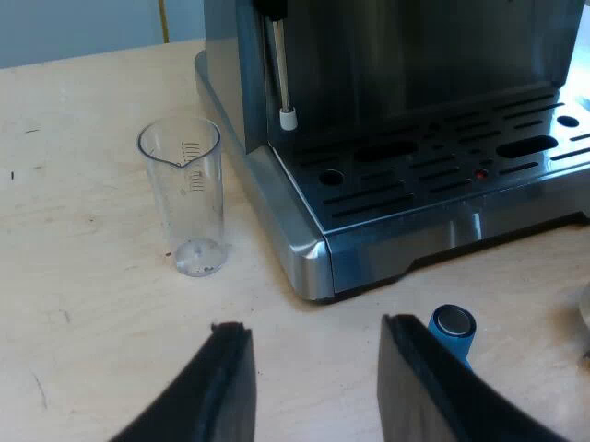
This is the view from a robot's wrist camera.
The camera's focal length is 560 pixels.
depth from camera for pixel [484, 45]
47.3 centimeters
depth from camera for pixel [336, 276]
38.8 centimeters
depth from camera for pixel [230, 26]
40.7 centimeters
depth from camera for pixel [285, 426]
34.5 centimeters
depth from camera for pixel [129, 269]
43.3 centimeters
depth from camera for pixel [14, 171]
51.3 centimeters
